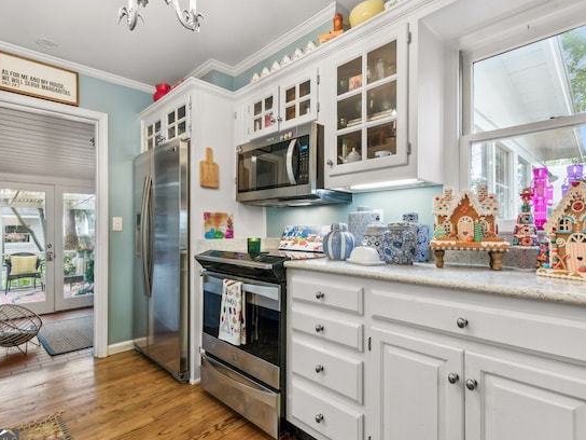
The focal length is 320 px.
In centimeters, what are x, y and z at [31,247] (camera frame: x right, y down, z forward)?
(-376, 40, 468)

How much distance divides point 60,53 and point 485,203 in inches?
130

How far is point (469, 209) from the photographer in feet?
4.88

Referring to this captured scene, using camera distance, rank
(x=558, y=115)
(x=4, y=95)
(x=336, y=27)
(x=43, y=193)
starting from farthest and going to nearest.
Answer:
1. (x=43, y=193)
2. (x=4, y=95)
3. (x=336, y=27)
4. (x=558, y=115)

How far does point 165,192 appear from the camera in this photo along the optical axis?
2.54 m

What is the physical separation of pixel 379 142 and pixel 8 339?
3.67m

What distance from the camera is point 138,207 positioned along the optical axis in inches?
118

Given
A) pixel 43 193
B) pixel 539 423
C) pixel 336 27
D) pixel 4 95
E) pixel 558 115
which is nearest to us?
pixel 539 423

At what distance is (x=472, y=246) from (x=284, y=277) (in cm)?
91

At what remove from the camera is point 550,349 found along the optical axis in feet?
2.99

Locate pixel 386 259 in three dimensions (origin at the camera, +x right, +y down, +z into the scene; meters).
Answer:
(0.48, 0.20, 1.64)

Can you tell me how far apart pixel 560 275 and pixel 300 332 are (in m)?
1.12

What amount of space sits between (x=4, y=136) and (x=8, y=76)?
4.23ft

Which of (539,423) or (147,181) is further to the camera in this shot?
(147,181)

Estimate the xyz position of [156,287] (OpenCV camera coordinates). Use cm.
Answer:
(-112, 55, 265)

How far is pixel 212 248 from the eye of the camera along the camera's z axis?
2460 millimetres

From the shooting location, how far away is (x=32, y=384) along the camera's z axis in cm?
242

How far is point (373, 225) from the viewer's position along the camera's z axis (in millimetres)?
1751

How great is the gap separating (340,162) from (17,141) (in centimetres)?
382

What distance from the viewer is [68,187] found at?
4.87 m

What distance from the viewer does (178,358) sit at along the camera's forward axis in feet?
7.88

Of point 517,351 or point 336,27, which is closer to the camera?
point 517,351

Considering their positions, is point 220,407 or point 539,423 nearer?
point 539,423
